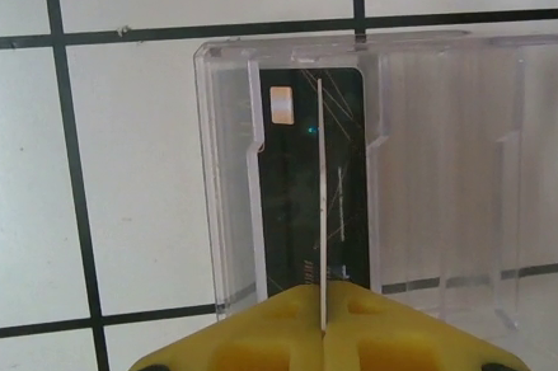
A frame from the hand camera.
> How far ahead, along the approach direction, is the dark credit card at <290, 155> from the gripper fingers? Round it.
0.06 meters along the approach axis.
